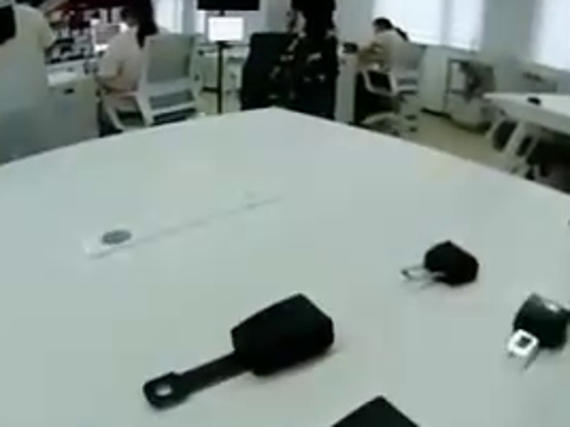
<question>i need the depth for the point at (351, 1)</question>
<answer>16.4 ft</answer>
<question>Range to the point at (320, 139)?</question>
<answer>3.3 ft</answer>
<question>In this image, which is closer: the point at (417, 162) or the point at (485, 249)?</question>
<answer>The point at (485, 249)</answer>
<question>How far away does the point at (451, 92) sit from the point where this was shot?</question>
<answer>14.3 ft</answer>
